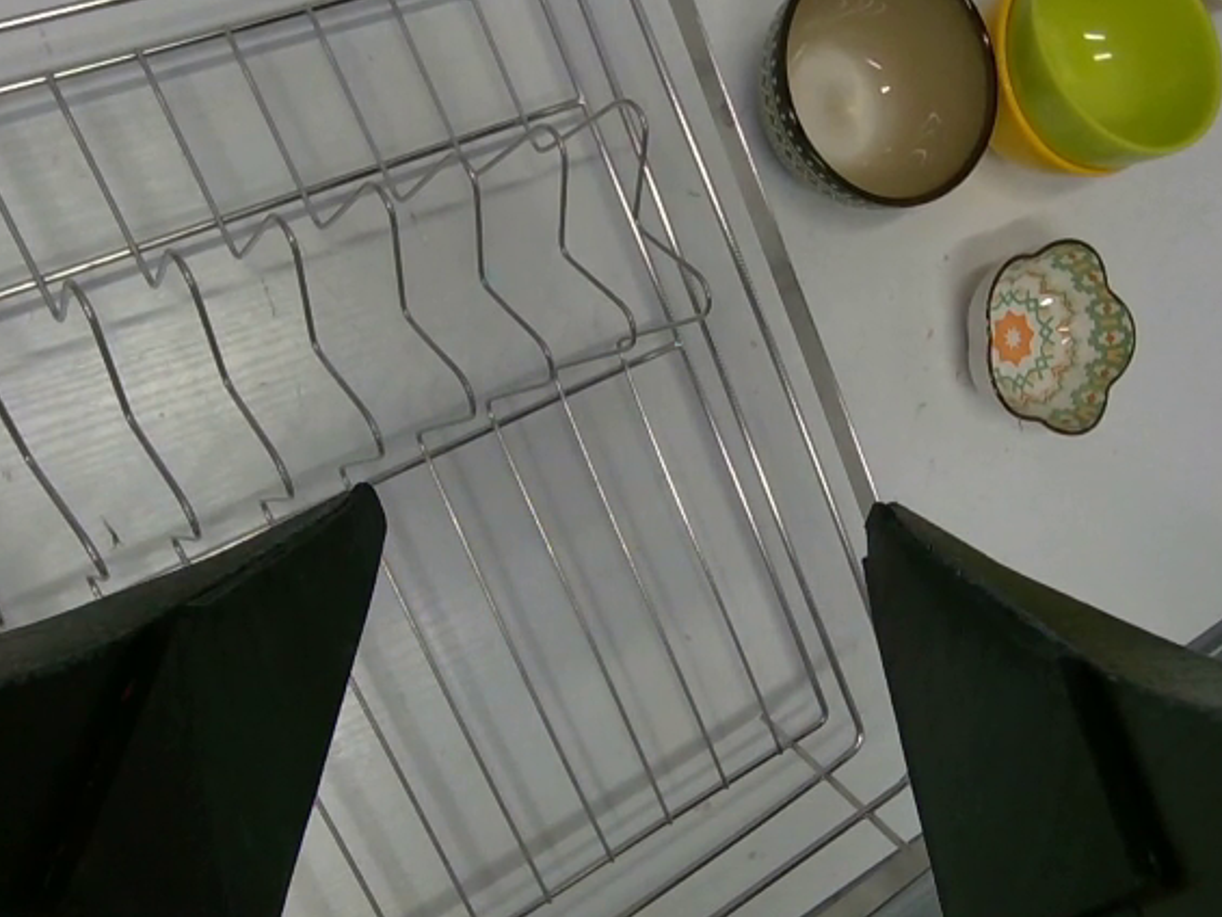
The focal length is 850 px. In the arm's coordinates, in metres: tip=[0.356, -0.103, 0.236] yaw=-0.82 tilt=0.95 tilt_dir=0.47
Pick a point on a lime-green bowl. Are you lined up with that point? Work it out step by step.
Lime-green bowl: pixel (1112, 33)
Where the gripper would land if it went straight down: (453, 464)
Gap right in the picture ≈ 0.312 m
Gap up in the picture ≈ 0.216 m
Picture right, in the arm's axes = (cos(yaw), sin(yaw)) = (cos(-0.82), sin(-0.82)) = (0.682, -0.731)
Picture up, in the arm's axes = (-sin(yaw), cos(yaw)) = (0.731, 0.682)
Move = gap right × picture right + gap up × picture up = 0.312 × (0.682, -0.731) + 0.216 × (0.731, 0.682) = (0.371, -0.081) m
New position = tip + move = (0.356, -0.103) + (0.371, -0.081) = (0.727, -0.184) m
Length of the move = √(0.371² + (-0.081)²) = 0.380 m
Lined up (within 0.02 m)? 0.380 ≥ 0.02, so no
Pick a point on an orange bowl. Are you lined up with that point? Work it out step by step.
Orange bowl: pixel (1026, 126)
Where the gripper would land if it went straight down: (453, 464)
Gap right in the picture ≈ 0.251 m
Gap up in the picture ≈ 0.158 m
Picture right, in the arm's axes = (cos(yaw), sin(yaw)) = (cos(-0.82), sin(-0.82)) = (0.682, -0.731)
Picture up, in the arm's axes = (-sin(yaw), cos(yaw)) = (0.731, 0.682)
Move = gap right × picture right + gap up × picture up = 0.251 × (0.682, -0.731) + 0.158 × (0.731, 0.682) = (0.287, -0.076) m
New position = tip + move = (0.356, -0.103) + (0.287, -0.076) = (0.643, -0.179) m
Length of the move = √(0.287² + (-0.076)²) = 0.297 m
Lined up (within 0.02 m)? 0.297 ≥ 0.02, so no
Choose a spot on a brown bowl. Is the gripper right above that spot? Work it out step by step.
Brown bowl: pixel (879, 70)
Where the gripper would land if it went straight down: (453, 464)
Gap right in the picture ≈ 0.199 m
Gap up in the picture ≈ 0.192 m
Picture right, in the arm's axes = (cos(yaw), sin(yaw)) = (cos(-0.82), sin(-0.82)) = (0.682, -0.731)
Picture up, in the arm's axes = (-sin(yaw), cos(yaw)) = (0.731, 0.682)
Move = gap right × picture right + gap up × picture up = 0.199 × (0.682, -0.731) + 0.192 × (0.731, 0.682) = (0.276, -0.015) m
New position = tip + move = (0.356, -0.103) + (0.276, -0.015) = (0.632, -0.118) m
Length of the move = √(0.276² + (-0.015)²) = 0.276 m
Lined up (within 0.02 m)? 0.276 ≥ 0.02, so no
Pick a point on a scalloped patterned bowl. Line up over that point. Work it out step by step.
Scalloped patterned bowl: pixel (1060, 336)
Where the gripper would land if it went straight down: (453, 464)
Gap right in the picture ≈ 0.325 m
Gap up in the picture ≈ 0.069 m
Picture right, in the arm's axes = (cos(yaw), sin(yaw)) = (cos(-0.82), sin(-0.82)) = (0.682, -0.731)
Picture up, in the arm's axes = (-sin(yaw), cos(yaw)) = (0.731, 0.682)
Move = gap right × picture right + gap up × picture up = 0.325 × (0.682, -0.731) + 0.069 × (0.731, 0.682) = (0.272, -0.191) m
New position = tip + move = (0.356, -0.103) + (0.272, -0.191) = (0.628, -0.294) m
Length of the move = √(0.272² + (-0.191)²) = 0.332 m
Lined up already (within 0.02 m)? 0.332 ≥ 0.02, so no
